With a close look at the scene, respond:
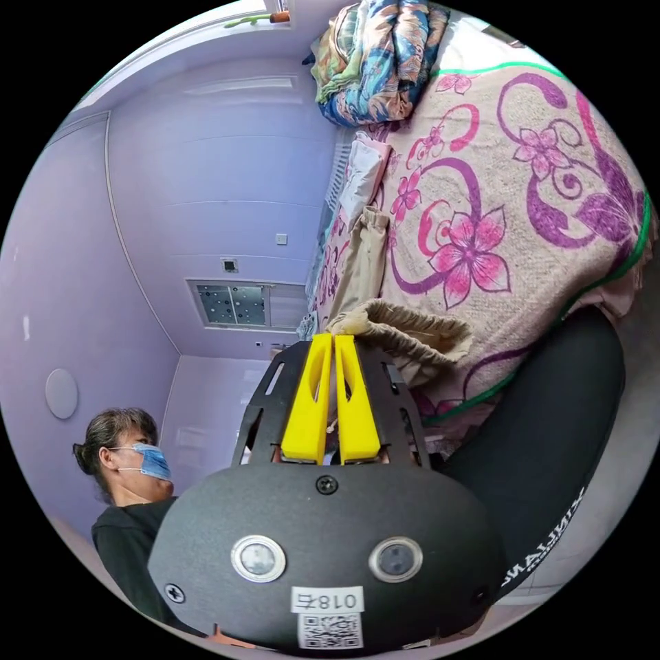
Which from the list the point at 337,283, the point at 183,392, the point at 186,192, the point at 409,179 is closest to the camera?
the point at 409,179

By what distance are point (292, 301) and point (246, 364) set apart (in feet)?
5.152

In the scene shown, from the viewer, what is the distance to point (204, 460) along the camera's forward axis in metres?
2.026

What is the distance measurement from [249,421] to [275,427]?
0.038 ft

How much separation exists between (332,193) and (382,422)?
136.9 centimetres

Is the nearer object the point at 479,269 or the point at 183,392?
the point at 479,269

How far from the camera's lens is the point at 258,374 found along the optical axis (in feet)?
10.008

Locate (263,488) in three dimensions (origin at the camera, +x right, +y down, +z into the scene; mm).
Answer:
(-18, 42, 42)

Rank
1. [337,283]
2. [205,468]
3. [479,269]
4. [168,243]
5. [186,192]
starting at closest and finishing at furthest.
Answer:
[479,269]
[337,283]
[186,192]
[168,243]
[205,468]

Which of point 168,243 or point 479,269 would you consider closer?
point 479,269

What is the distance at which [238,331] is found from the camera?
2493 mm

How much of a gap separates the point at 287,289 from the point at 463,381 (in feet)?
6.641

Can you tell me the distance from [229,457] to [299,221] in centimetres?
297.4

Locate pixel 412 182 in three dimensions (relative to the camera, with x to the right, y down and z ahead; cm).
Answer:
(15.7, -28.9, 28.0)

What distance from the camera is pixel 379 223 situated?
366 millimetres

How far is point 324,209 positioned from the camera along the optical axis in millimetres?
1259

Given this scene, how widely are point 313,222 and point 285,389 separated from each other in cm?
168.2

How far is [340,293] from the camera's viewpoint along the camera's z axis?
68.3cm

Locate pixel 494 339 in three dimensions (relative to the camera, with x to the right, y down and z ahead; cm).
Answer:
(17.1, 0.4, 15.9)

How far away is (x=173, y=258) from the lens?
4.821ft

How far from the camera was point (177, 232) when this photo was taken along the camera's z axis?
1273 mm

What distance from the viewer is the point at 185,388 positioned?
2.528 meters

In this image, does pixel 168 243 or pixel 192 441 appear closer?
pixel 168 243
